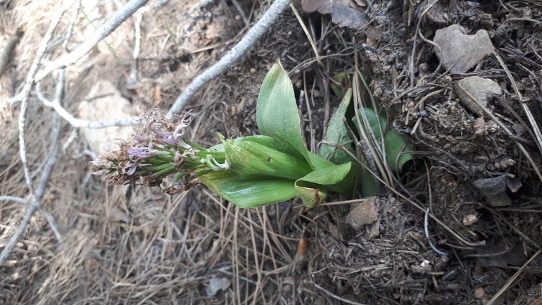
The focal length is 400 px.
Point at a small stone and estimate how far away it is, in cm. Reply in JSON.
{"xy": [461, 48], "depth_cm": 29.8}
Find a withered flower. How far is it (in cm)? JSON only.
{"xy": [159, 156], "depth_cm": 28.2}
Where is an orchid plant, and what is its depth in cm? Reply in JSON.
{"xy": [232, 158], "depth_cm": 28.8}
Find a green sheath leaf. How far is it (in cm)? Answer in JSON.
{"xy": [280, 111], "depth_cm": 31.7}
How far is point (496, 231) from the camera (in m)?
0.292
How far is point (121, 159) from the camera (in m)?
0.275
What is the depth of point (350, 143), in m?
0.369
